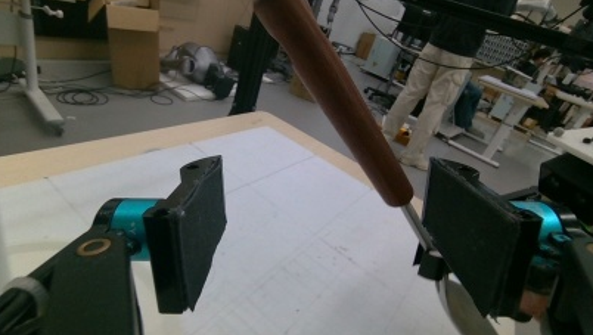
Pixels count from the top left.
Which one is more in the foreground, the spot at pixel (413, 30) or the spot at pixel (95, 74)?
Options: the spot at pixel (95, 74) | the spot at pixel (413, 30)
the spot at pixel (95, 74)
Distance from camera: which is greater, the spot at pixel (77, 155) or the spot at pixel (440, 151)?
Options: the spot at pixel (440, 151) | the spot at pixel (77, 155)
the spot at pixel (440, 151)
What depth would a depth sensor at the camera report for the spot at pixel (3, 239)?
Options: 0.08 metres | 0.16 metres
0.16 metres
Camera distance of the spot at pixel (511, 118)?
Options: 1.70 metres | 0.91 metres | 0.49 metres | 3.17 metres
3.17 metres
